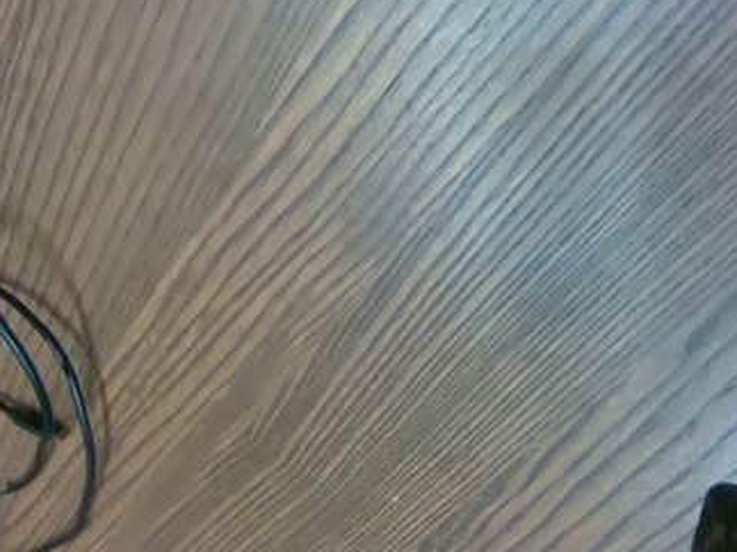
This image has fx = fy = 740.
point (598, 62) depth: 236 mm
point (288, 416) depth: 332 mm
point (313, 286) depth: 304 mm
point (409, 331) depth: 295 mm
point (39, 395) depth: 386 mm
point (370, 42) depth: 259 mm
